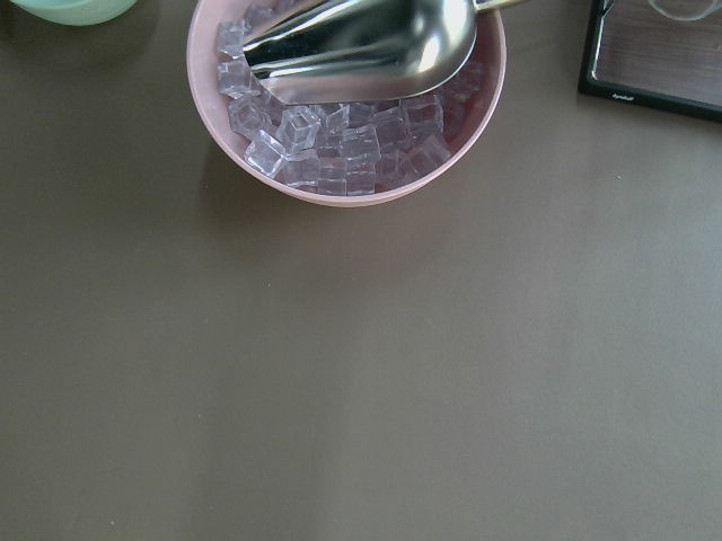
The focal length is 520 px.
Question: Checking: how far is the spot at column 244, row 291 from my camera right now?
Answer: 0.399 metres

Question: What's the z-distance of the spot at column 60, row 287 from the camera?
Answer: 0.400 metres

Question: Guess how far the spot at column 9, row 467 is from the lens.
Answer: 0.379 metres

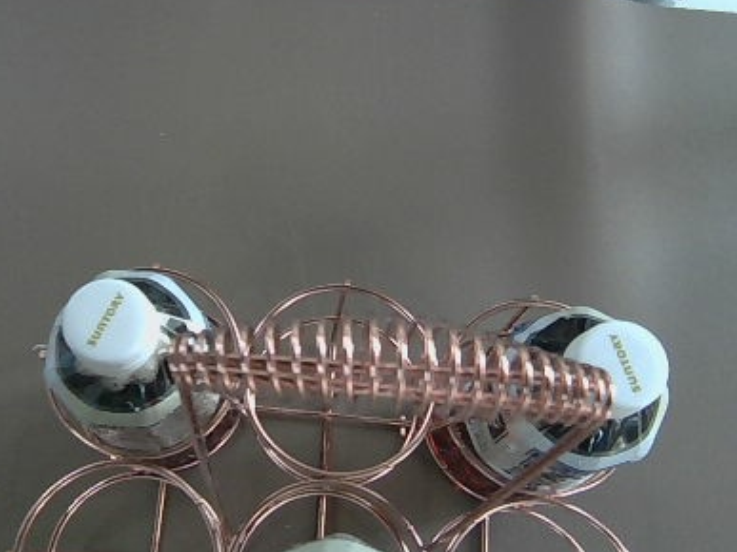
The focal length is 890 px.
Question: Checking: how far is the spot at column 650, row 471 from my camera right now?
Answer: 0.507 metres

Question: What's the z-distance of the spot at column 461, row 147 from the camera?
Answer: 0.559 metres

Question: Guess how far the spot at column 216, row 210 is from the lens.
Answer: 0.530 metres

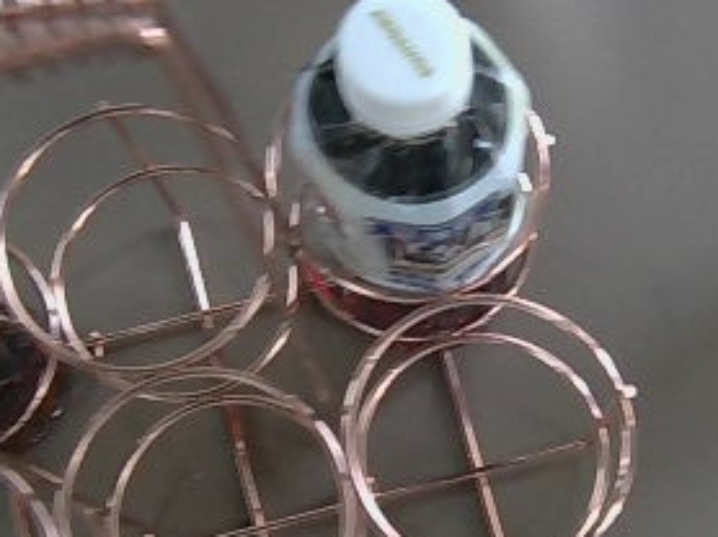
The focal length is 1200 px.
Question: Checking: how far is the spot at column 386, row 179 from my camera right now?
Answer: 0.303 metres

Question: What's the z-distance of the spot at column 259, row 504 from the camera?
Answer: 0.461 metres

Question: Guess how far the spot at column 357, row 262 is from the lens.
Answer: 0.350 metres

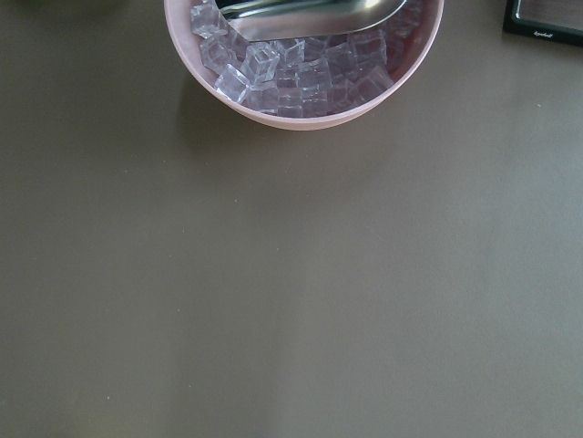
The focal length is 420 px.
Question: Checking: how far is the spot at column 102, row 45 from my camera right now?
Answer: 0.405 metres

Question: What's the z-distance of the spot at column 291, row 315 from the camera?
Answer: 0.366 metres

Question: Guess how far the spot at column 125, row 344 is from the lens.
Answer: 0.369 metres

